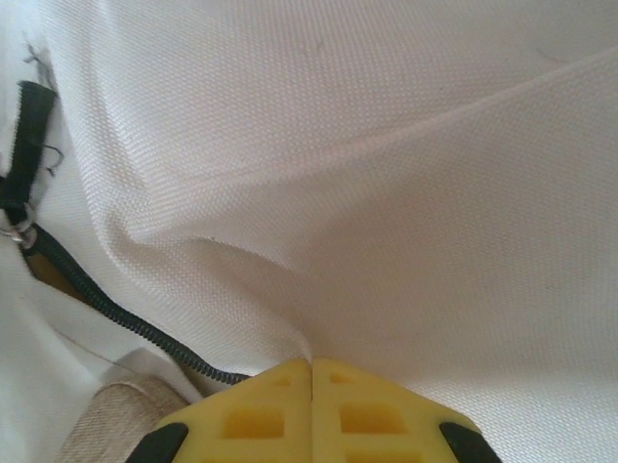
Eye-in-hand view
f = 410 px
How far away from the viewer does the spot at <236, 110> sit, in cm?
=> Around 10.9 cm.
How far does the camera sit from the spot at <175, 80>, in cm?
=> Around 11.1 cm.
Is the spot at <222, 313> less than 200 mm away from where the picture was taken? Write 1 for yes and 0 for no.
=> 1
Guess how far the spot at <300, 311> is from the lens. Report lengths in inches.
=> Around 4.6 in.
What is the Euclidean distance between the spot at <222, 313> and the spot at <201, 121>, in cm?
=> Around 5.3 cm.
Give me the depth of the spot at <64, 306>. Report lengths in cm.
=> Around 14.1 cm.
